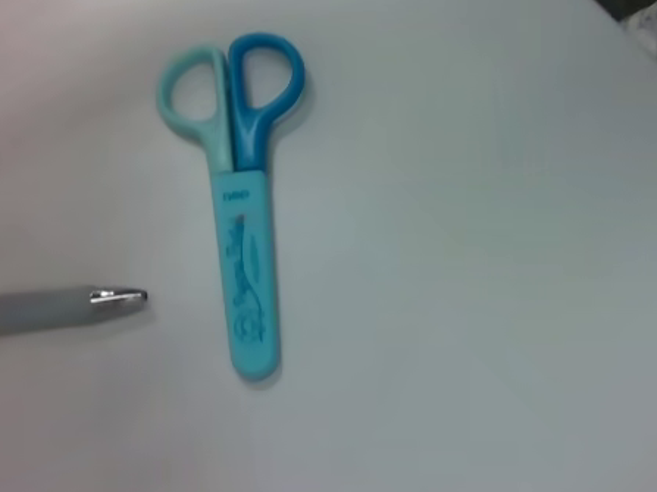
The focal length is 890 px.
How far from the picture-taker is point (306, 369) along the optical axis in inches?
11.00

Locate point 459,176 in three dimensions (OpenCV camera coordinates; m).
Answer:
(0.044, -0.023, 0.297)

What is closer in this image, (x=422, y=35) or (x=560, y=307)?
(x=560, y=307)

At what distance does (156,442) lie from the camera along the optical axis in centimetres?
27.7

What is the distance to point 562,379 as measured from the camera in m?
0.27

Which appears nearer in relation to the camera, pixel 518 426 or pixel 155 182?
pixel 518 426

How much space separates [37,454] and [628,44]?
236 millimetres

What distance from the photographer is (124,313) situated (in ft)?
0.97

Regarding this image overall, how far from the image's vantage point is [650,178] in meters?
0.29

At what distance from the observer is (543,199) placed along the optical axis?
0.29 meters

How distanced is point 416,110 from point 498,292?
0.236ft

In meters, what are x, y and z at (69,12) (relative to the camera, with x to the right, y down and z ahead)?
(-0.098, -0.089, 0.346)

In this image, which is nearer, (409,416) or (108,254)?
(409,416)

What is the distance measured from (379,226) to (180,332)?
0.239 feet

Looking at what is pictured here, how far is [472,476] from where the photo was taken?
0.854 feet

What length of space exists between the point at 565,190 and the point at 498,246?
0.096 feet

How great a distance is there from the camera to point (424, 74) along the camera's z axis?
31.4 cm

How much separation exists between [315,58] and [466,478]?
0.16m

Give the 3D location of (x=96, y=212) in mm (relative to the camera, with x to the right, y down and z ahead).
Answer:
(-79, -12, 311)

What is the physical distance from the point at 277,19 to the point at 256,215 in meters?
0.08

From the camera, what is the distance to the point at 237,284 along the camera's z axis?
0.29 metres
